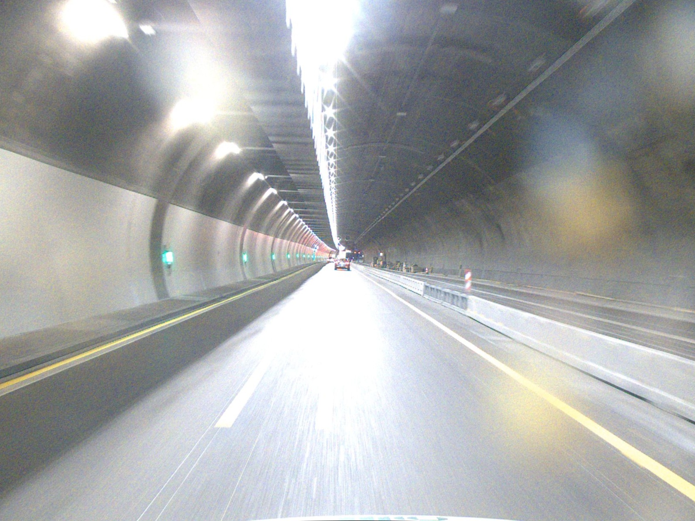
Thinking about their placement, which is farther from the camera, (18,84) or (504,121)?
(504,121)

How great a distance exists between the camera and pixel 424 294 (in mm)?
28685

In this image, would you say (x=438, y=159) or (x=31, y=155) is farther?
(x=438, y=159)

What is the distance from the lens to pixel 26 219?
42.4 feet

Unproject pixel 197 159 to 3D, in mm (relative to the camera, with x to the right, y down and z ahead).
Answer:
(-5011, -3227, 23444)

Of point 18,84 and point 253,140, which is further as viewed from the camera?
point 253,140

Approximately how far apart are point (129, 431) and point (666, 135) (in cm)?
1867

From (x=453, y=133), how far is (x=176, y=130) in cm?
1910

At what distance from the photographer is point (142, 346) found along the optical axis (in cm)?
1176

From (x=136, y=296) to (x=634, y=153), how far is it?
16159 mm

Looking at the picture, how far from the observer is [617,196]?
2626cm

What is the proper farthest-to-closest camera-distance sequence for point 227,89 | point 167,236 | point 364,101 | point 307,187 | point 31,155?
point 307,187 → point 364,101 → point 167,236 → point 227,89 → point 31,155

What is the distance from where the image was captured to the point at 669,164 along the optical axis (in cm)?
2127

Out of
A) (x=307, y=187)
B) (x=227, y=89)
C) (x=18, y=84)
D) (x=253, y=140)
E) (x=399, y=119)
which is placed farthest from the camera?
(x=307, y=187)

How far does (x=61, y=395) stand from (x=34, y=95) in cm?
608

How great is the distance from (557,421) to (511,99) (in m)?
21.3

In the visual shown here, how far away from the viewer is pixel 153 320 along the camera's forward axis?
16.1 m

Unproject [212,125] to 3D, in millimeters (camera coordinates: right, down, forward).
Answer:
(-4205, -4010, 21879)

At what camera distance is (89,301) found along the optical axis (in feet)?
51.8

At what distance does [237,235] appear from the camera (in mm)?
39507

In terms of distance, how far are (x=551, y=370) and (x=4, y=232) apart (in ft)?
30.4

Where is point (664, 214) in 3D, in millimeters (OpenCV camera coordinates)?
(10549, -1451, 23179)

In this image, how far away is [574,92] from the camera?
22.6 m
